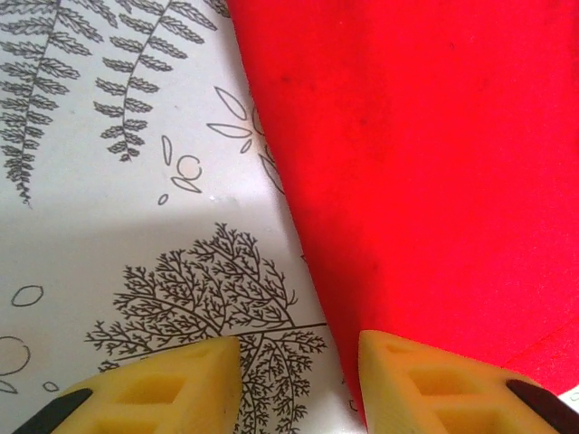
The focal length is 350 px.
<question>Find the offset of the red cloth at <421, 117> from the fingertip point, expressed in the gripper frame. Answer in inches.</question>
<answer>right 1.4 inches / up 2.1 inches / forward 1.4 inches</answer>
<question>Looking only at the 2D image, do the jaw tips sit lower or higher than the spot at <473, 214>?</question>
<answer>lower</answer>
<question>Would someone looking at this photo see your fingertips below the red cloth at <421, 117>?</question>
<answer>yes</answer>
